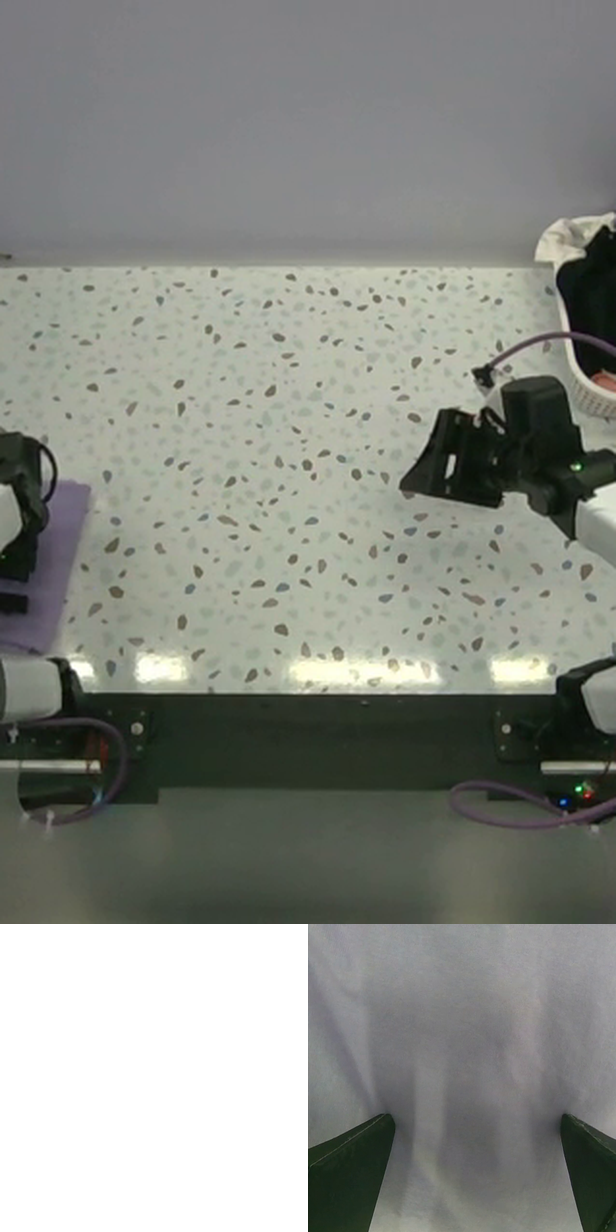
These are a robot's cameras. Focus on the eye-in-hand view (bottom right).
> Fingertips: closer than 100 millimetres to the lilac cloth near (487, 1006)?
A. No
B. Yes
B.
